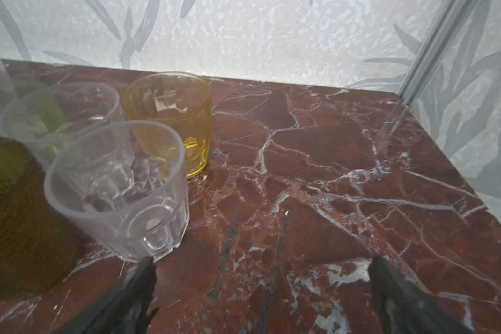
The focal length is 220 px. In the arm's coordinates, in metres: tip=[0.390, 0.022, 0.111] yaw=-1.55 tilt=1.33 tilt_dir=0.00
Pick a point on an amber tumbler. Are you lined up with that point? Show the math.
Amber tumbler: at (20, 241)
Going straight down, the gripper lands at: (248, 328)
Error right in the picture ≈ -0.147 m
Error up in the picture ≈ 0.029 m
Picture right, in the arm's axes = (cos(yaw), sin(yaw)) = (cos(-1.55), sin(-1.55)) = (0.021, -1.000)
Picture up, in the arm's axes = (-sin(yaw), cos(yaw)) = (1.000, 0.021)
Move = error right × picture right + error up × picture up = -0.147 × (0.021, -1.000) + 0.029 × (1.000, 0.021) = (0.026, 0.148) m
Goal = tip + move = (0.390, 0.022) + (0.026, 0.148) = (0.416, 0.170) m
Length of the move = √(0.026² + 0.148²) = 0.150 m
Lined up (within 0.02 m)? 0.150 ≥ 0.02, so no
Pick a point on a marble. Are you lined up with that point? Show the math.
Marble: at (328, 185)
Going straight down, the gripper lands at: (248, 328)
Error right in the picture ≈ 0.094 m
Error up in the picture ≈ 0.129 m
Picture right, in the arm's axes = (cos(yaw), sin(yaw)) = (cos(-1.55), sin(-1.55)) = (0.021, -1.000)
Picture up, in the arm's axes = (-sin(yaw), cos(yaw)) = (1.000, 0.021)
Move = error right × picture right + error up × picture up = 0.094 × (0.021, -1.000) + 0.129 × (1.000, 0.021) = (0.131, -0.091) m
Goal = tip + move = (0.390, 0.022) + (0.131, -0.091) = (0.521, -0.069) m
Length of the move = √(0.131² + (-0.091)²) = 0.160 m
Lined up (within 0.02 m)? 0.160 ≥ 0.02, so no
